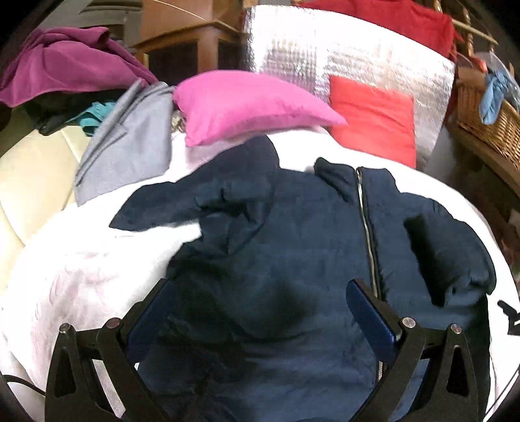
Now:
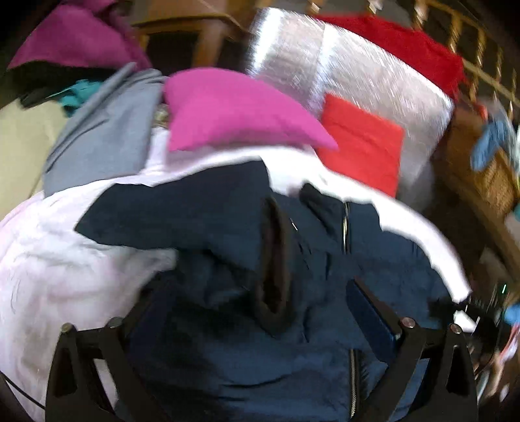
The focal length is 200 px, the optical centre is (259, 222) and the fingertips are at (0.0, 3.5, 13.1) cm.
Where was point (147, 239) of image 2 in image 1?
[174, 221]
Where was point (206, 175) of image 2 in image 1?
[218, 158]
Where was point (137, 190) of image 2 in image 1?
[163, 187]
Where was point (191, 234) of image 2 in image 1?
[210, 209]
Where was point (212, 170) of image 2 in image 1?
[223, 153]
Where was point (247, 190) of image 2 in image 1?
[256, 163]
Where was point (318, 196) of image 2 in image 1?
[328, 166]
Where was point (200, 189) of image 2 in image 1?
[213, 170]
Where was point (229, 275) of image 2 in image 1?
[246, 239]
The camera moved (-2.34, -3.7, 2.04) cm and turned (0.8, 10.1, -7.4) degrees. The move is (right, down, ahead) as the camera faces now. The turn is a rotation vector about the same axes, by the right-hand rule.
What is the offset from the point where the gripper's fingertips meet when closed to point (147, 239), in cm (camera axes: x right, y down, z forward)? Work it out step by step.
In image 1: (174, 221)
Lens distortion: too large to triangulate
Depth: about 17.9 cm
Right of the camera: about -11.4 cm
Down from the camera: about 1.7 cm
From the fingertips = (right, down, depth) - fingertips = (-11.4, 1.7, 17.9) - (0.0, 3.5, 13.1) = (-11.4, -1.8, 4.8) cm
Would closing now pinch that exact spot? no
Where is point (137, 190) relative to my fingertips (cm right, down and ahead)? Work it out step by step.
In image 1: (163, 187)
Lens distortion: too large to triangulate
Depth: about 24.8 cm
Right of the camera: about -17.7 cm
Down from the camera: about -4.6 cm
From the fingertips = (right, down, depth) - fingertips = (-17.7, -4.6, 24.8) - (0.0, 3.5, 13.1) = (-17.7, -8.1, 11.7) cm
Would closing now pinch that exact spot? no
